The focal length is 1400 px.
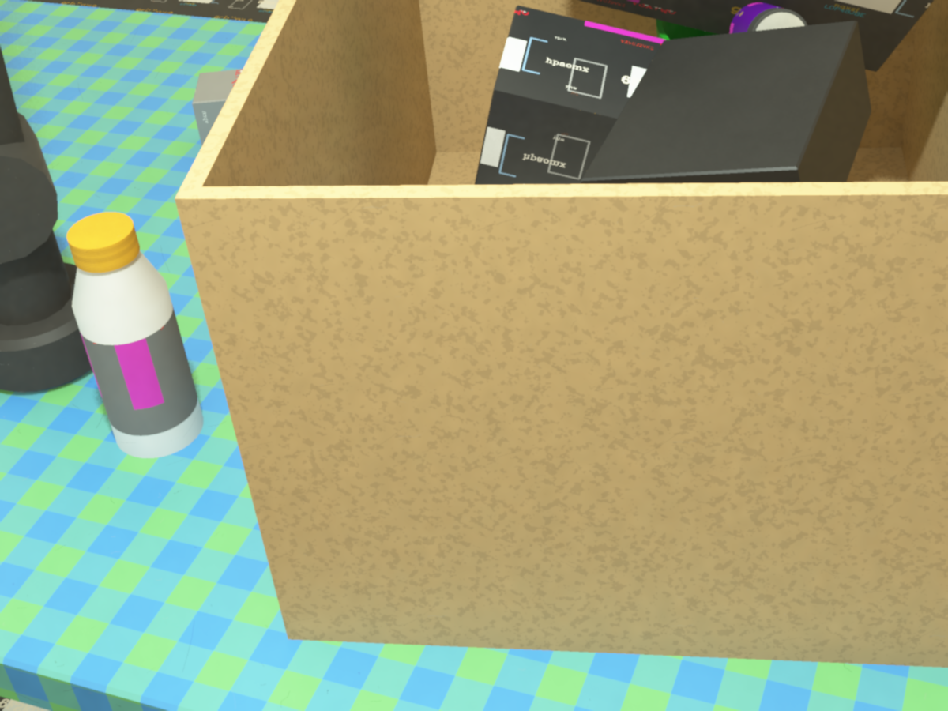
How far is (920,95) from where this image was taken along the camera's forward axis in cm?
78.1

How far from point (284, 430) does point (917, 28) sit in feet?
1.559

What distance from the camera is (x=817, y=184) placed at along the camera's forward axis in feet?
1.412

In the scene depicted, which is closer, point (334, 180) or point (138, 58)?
point (334, 180)

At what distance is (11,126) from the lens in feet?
2.209

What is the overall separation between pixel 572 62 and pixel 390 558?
0.237m

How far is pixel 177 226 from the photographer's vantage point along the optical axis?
0.855 m

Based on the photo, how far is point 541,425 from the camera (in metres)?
0.499

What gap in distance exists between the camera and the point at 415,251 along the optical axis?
0.457 meters

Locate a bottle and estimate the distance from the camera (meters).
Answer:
(132, 339), 0.646 meters

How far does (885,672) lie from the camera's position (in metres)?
0.554

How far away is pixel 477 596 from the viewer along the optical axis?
22.08 inches

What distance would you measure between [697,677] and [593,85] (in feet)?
0.846

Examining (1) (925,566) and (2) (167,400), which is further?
(2) (167,400)

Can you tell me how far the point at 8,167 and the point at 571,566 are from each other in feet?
1.094

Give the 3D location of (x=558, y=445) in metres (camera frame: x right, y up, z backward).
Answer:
(0.031, -0.032, -0.504)

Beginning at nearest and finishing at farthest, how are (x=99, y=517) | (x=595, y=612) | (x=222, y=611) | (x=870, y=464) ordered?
(x=870, y=464) → (x=595, y=612) → (x=222, y=611) → (x=99, y=517)

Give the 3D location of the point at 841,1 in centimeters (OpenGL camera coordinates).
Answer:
(16.6, 16.0, -63.5)
